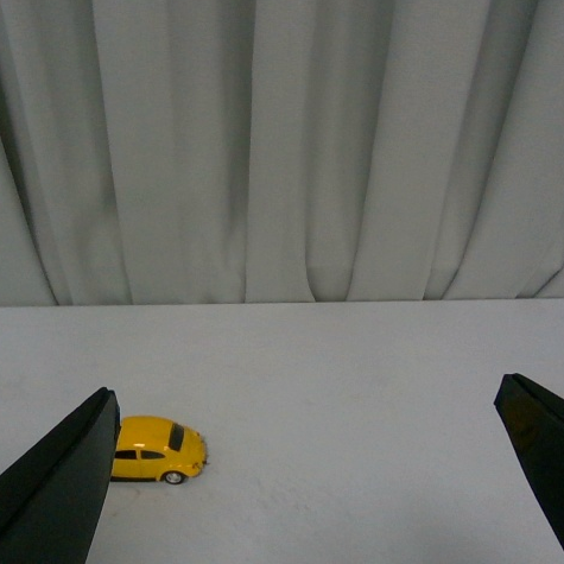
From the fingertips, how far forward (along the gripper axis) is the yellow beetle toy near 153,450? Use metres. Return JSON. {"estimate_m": 0.166}
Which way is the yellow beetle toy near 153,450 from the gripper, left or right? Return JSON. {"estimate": "left"}
